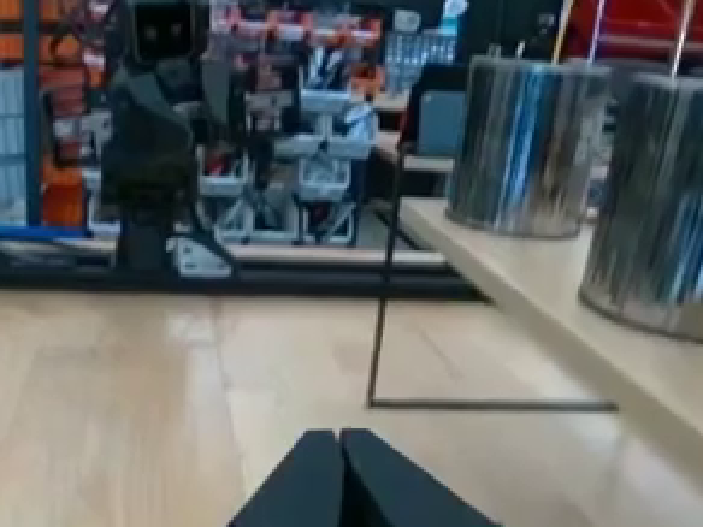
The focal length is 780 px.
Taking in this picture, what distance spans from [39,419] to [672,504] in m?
0.392

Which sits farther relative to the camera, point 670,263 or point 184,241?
point 184,241

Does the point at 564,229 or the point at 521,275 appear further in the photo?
the point at 564,229

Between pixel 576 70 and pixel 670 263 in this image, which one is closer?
pixel 670 263

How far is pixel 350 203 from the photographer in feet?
8.432

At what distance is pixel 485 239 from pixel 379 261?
426mm

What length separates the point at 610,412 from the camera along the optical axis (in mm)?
594

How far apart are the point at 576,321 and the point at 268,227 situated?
226.1 cm

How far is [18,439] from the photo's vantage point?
45.2 cm

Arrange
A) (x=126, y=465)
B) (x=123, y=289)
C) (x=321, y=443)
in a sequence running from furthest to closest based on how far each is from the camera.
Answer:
(x=123, y=289)
(x=126, y=465)
(x=321, y=443)

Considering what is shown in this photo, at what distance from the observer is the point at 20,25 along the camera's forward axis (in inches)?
104.83

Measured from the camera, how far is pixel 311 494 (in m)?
0.082

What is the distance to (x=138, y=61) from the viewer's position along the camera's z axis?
1.802 feet

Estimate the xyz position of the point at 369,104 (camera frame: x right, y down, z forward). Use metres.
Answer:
(0.048, -0.496, 2.547)

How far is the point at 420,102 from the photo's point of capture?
248.2 cm

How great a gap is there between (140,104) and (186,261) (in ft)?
0.809

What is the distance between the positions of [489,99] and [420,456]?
219 millimetres

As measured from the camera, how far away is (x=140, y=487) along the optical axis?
419 mm

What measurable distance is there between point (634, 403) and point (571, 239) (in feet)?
0.658

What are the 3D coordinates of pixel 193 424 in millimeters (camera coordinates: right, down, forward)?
(-103, 105, 498)

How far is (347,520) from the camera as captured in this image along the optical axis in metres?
0.085

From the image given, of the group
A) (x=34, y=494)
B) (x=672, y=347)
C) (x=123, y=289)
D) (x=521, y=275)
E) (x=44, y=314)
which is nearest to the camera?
(x=672, y=347)

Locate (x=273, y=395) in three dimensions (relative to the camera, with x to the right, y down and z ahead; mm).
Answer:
(-56, 95, 552)
